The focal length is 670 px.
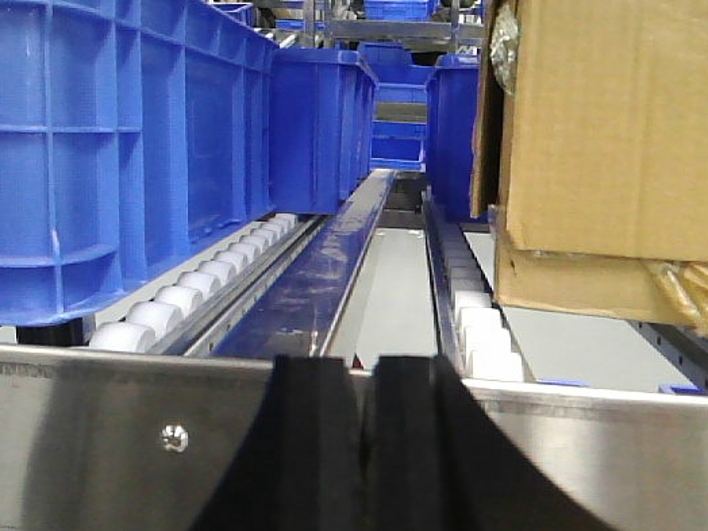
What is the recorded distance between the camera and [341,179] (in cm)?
71.1

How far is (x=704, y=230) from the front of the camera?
0.346 m

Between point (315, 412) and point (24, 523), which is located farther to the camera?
point (24, 523)

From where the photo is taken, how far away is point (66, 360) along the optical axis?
0.214 m

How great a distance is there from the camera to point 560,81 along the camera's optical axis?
1.134 feet

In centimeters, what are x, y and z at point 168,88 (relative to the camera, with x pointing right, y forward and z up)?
(-10.9, 39.0, 10.4)

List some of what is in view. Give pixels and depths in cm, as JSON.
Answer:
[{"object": "blue crate", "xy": [79, 123], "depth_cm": 30.6}, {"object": "roller lane", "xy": [203, 289], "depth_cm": 38.7}, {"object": "cardboard box", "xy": [645, 123], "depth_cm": 34.2}, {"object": "steel shelf rail", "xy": [133, 449], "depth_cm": 23.3}]

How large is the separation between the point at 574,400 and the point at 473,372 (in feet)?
0.255

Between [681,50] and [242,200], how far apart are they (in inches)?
13.88

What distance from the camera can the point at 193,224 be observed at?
44.7 centimetres

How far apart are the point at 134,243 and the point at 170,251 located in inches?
2.19

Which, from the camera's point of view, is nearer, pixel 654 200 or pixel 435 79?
pixel 654 200

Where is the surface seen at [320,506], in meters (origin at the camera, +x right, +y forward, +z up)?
(-0.004, 0.077, -0.027)

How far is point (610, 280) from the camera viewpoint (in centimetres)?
36.5

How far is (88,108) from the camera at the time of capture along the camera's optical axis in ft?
1.018

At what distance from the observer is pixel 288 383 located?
102 millimetres

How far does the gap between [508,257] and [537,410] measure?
15.9cm

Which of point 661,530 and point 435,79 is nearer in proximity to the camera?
point 661,530
